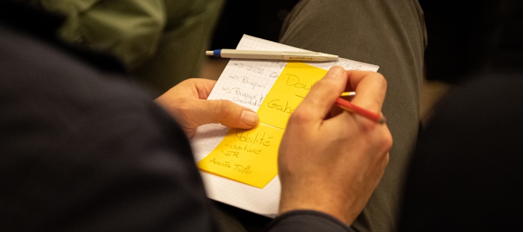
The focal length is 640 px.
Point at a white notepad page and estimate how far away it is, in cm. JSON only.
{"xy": [251, 97], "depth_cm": 69.6}
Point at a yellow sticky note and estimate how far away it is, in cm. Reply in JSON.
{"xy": [246, 155], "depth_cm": 64.7}
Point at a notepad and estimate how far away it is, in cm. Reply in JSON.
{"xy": [265, 101], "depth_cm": 69.2}
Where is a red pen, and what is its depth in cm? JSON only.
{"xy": [360, 111], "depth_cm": 56.2}
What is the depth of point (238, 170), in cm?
63.6
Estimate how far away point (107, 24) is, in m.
0.60
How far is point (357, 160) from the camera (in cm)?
56.3
